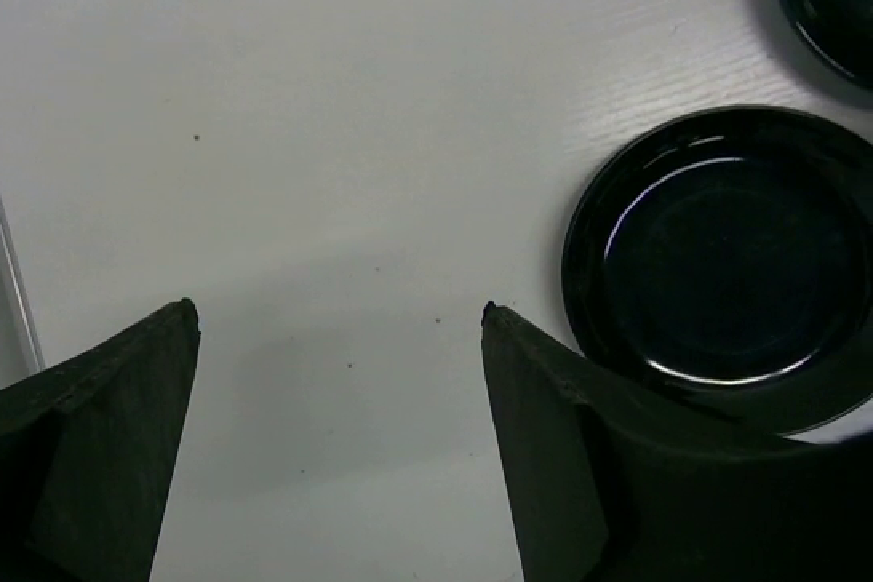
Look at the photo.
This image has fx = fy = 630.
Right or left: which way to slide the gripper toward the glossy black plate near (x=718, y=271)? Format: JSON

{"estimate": "right"}

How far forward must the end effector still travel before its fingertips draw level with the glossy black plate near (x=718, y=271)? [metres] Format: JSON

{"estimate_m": 0.093}

